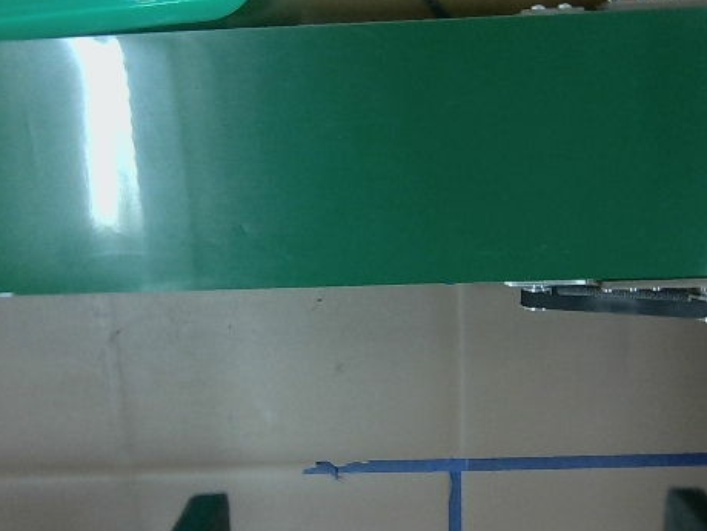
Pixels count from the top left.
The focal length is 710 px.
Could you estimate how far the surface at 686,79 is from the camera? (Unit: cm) 37.3
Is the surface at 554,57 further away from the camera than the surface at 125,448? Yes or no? no
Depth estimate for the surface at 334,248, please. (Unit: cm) 41.5
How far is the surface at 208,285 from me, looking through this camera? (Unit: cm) 42.7
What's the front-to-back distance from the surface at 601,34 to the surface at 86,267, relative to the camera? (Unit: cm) 5.8
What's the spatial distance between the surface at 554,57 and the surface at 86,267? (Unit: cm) 29.4
